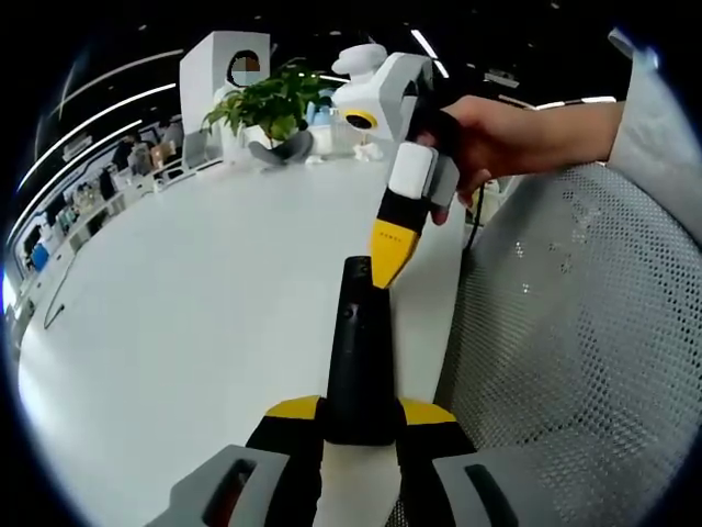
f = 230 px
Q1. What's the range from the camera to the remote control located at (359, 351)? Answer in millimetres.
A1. roughly 133 millimeters

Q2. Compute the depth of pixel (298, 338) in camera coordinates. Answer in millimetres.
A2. roughly 158 millimeters

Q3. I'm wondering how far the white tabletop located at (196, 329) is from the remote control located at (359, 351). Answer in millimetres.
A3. roughly 142 millimeters

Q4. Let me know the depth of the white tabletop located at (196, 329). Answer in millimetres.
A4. roughly 158 millimeters

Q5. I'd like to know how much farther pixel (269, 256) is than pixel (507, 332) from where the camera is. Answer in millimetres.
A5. roughly 94 millimeters

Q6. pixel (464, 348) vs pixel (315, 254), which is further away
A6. pixel (315, 254)

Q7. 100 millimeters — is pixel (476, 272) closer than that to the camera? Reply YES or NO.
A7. NO

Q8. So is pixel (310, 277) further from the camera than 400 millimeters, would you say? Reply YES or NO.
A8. NO

